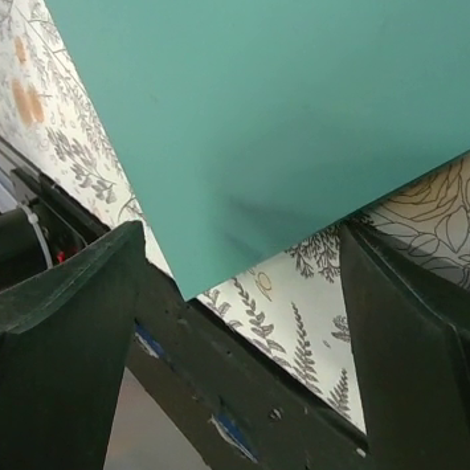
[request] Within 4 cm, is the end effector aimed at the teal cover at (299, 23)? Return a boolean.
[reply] false
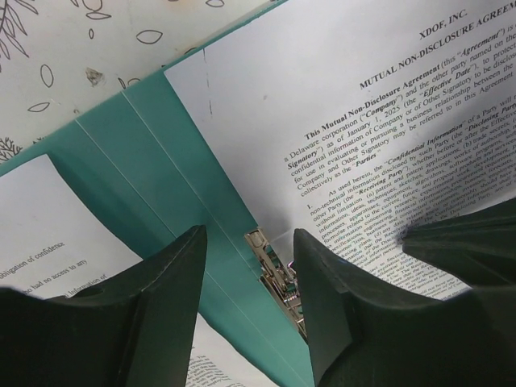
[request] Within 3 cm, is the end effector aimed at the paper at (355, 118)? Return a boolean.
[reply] false
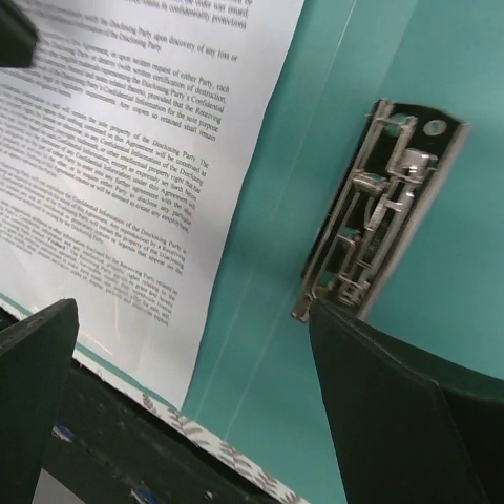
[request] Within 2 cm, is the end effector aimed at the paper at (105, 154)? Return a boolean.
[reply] false
